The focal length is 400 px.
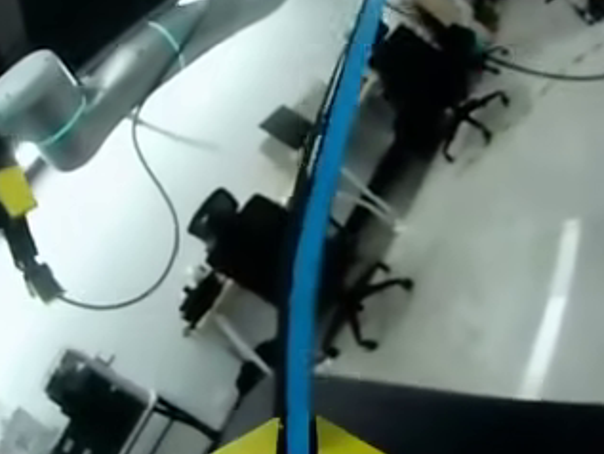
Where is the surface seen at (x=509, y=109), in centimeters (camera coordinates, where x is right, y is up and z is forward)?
(139.0, 82.1, 238.6)

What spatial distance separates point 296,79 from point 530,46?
2.147 m

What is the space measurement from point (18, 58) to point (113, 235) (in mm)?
1559

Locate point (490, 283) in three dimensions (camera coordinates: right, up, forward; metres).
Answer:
(0.779, -0.218, 1.522)

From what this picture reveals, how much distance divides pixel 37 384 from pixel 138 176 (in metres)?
1.764

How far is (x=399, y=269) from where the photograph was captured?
90.99 inches

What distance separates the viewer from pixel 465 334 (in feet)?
4.753

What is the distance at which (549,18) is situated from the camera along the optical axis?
8.895 feet

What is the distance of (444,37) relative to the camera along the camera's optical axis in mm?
2883

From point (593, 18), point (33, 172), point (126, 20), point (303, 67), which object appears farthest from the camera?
point (303, 67)

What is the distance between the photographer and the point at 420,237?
237.2 centimetres

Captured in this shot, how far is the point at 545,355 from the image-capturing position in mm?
1031

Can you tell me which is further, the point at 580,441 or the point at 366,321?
the point at 366,321

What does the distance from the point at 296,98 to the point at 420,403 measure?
139.75 inches

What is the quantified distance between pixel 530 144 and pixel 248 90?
95.74 inches

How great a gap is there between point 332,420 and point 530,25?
3.976 meters

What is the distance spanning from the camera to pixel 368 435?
1.083 ft

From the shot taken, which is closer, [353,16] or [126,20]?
[126,20]

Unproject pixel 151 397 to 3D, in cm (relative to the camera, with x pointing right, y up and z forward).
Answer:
(-96.6, -106.9, 227.2)

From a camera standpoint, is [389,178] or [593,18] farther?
[389,178]

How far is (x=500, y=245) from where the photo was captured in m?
1.629

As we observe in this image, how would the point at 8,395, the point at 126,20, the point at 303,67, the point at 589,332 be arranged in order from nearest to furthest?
the point at 589,332, the point at 8,395, the point at 126,20, the point at 303,67

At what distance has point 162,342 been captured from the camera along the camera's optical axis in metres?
2.674
